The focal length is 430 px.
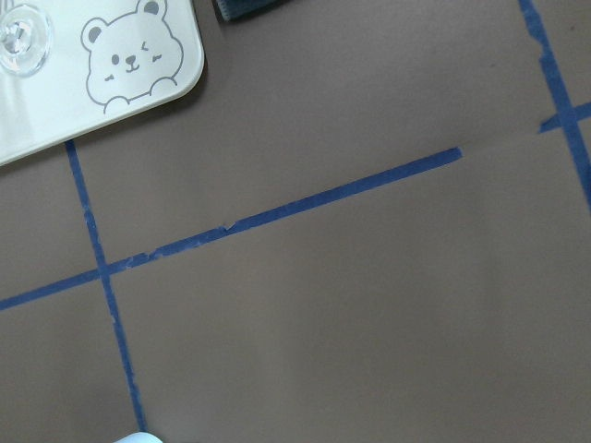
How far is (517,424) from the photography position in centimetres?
30.2

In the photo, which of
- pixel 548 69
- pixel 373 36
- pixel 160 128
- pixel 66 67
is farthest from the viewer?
pixel 66 67

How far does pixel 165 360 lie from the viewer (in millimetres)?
378

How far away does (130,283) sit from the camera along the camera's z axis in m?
0.387

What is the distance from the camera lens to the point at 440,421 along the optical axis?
31.6cm

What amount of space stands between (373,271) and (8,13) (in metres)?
0.433

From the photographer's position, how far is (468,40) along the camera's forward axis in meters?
0.311

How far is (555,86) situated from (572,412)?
226 mm

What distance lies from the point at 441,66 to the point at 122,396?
1.280 feet

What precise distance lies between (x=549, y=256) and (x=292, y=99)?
0.224 meters

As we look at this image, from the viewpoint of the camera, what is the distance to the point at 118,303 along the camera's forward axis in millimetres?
391

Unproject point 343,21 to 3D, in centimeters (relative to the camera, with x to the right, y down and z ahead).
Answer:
(3.7, -15.6, 33.6)

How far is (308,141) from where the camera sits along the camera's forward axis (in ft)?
1.126

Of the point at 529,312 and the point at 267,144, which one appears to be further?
the point at 267,144

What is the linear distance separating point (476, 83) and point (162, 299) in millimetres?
310

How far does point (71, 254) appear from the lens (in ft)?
1.328

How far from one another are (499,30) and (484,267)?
6.70 inches

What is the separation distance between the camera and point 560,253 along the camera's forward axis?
0.968 feet

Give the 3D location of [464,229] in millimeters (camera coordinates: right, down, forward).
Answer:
(122, 7, 312)

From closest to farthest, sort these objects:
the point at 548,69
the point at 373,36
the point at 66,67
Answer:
the point at 548,69 < the point at 373,36 < the point at 66,67

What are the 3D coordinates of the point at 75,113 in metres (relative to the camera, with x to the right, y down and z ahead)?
(-0.208, -0.101, 0.401)

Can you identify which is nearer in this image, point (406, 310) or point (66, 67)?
point (406, 310)
